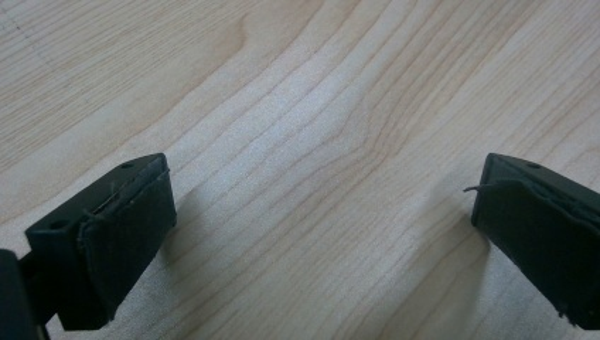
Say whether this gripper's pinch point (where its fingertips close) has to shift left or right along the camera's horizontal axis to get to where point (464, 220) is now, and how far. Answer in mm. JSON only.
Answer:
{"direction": "right", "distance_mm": 42}

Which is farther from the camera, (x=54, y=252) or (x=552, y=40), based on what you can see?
(x=552, y=40)

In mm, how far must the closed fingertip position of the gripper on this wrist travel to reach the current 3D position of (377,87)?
39

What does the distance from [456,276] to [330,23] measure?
0.348ft

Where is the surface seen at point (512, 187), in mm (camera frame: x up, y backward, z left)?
(-4, -72, -50)

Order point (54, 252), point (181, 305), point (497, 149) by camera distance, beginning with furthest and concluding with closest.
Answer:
point (497, 149)
point (181, 305)
point (54, 252)

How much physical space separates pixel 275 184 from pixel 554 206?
2.81 inches

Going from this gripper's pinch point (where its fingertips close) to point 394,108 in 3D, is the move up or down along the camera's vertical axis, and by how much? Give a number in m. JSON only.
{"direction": "up", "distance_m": 0.025}

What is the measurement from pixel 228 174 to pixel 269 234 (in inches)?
0.96

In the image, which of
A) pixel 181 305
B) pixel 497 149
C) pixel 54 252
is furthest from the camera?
pixel 497 149

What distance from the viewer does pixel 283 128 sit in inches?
4.28

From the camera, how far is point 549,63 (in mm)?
122

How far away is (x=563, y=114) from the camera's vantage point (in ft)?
0.369

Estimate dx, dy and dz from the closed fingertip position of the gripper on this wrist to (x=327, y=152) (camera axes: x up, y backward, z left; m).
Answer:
(0.008, 0.006, 0.000)

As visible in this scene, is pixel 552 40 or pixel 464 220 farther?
pixel 552 40

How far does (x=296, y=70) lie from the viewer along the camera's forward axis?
0.119m

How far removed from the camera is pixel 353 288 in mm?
89

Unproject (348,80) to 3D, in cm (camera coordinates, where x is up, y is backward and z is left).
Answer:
(3.4, -11.7, -1.9)

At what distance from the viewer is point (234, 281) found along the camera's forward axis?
0.089 metres

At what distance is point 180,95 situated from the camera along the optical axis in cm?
11.4

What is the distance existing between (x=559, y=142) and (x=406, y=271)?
0.075 m

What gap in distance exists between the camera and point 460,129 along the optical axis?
109 millimetres

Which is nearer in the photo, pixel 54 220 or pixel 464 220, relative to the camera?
pixel 54 220

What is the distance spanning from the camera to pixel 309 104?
4.45 inches

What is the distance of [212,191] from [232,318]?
3.8 cm

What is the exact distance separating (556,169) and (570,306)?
6.1 cm

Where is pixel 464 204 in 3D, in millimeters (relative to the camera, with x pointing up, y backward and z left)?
(-11, -99, -53)
